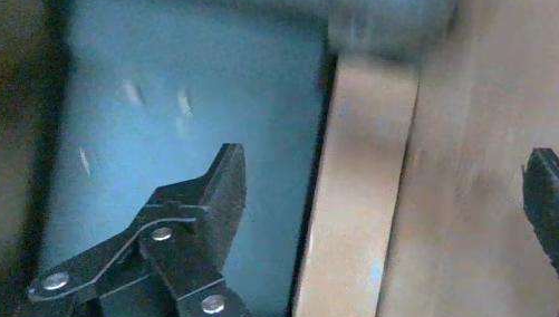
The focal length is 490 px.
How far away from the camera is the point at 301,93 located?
13.37 inches

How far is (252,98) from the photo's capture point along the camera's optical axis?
34.4 cm

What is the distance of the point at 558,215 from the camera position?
11.8 centimetres

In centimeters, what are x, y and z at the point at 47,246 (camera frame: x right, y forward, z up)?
(-15.6, 36.4, -5.9)

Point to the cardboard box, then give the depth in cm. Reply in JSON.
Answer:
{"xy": [355, 200], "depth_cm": 31.1}

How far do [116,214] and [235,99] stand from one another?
116 millimetres

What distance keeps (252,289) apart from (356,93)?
16.3 centimetres

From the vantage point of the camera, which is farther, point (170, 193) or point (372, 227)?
point (372, 227)

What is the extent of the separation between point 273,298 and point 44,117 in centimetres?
19.8

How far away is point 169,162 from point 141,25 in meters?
0.094

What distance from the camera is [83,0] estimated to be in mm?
331

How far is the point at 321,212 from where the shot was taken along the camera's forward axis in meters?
0.314

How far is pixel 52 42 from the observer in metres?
0.336

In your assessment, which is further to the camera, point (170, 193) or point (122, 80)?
point (122, 80)

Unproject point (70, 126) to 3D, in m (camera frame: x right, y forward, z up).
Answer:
(-0.138, 0.353, 0.022)

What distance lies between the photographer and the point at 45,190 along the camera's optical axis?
1.168ft

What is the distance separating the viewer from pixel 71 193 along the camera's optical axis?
0.360 meters
